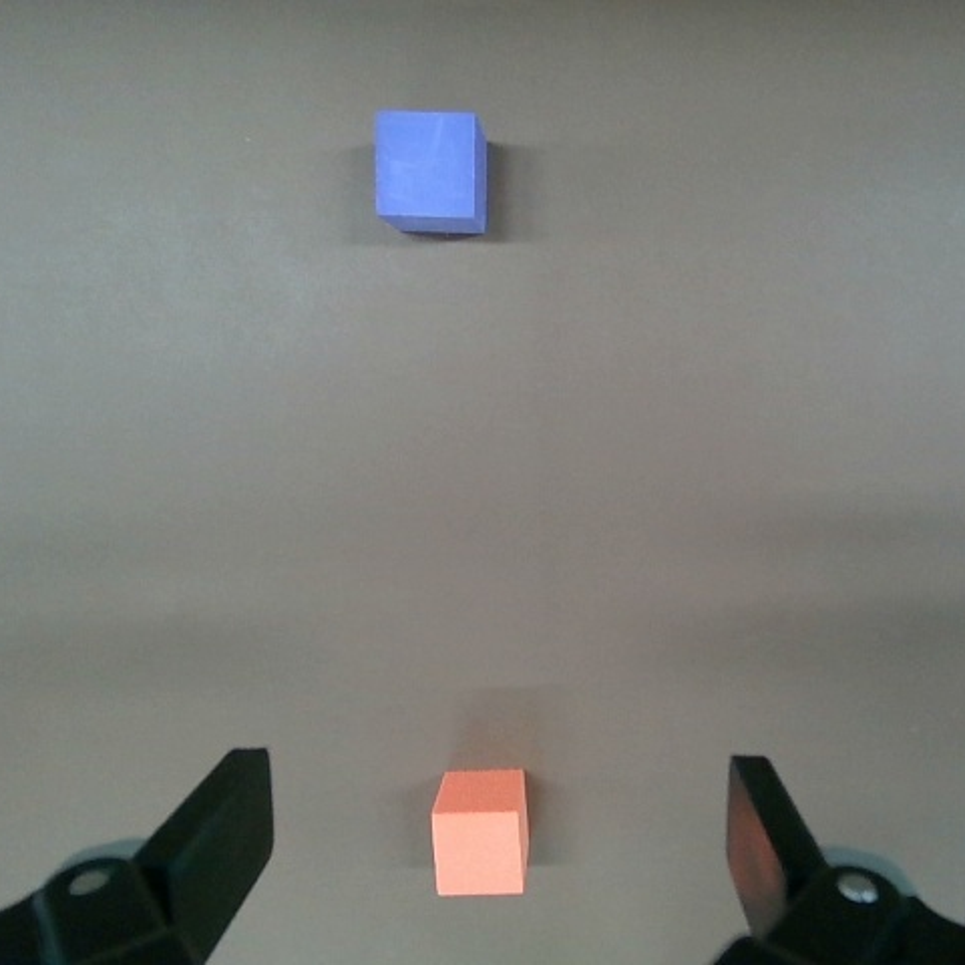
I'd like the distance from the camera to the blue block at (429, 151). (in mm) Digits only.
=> 455
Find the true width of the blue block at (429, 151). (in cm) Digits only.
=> 6.4
